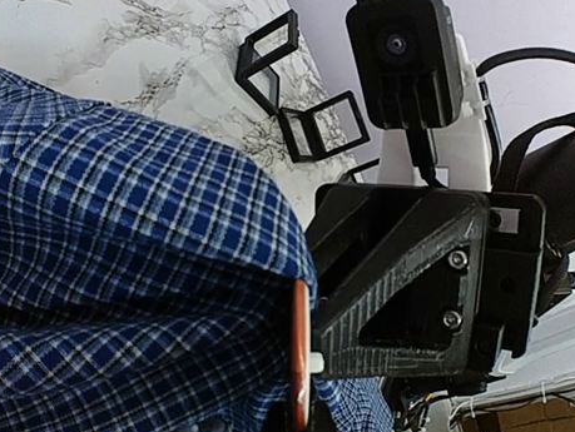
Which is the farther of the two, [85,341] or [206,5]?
[206,5]

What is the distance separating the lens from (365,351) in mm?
105

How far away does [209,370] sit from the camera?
0.117 meters

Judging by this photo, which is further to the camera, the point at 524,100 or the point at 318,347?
the point at 524,100

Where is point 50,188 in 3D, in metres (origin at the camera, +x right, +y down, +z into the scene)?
(-0.058, -0.006, 0.092)

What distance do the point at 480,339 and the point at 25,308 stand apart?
16.1cm

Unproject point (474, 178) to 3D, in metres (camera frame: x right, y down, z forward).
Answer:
(0.083, -0.016, 0.175)

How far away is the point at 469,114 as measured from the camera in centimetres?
17.4

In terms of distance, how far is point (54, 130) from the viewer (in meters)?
0.097

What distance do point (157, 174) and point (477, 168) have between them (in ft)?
0.455

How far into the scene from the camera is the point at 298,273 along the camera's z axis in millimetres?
105

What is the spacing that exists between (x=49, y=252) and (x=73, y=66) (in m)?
0.200

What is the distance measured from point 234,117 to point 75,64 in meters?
0.187

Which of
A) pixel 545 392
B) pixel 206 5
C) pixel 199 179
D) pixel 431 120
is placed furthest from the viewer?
pixel 545 392

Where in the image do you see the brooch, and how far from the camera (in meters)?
(300,354), 0.084 meters

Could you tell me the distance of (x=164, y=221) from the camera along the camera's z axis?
0.319 ft

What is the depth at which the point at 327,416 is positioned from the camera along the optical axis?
83mm

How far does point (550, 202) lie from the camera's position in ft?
0.610
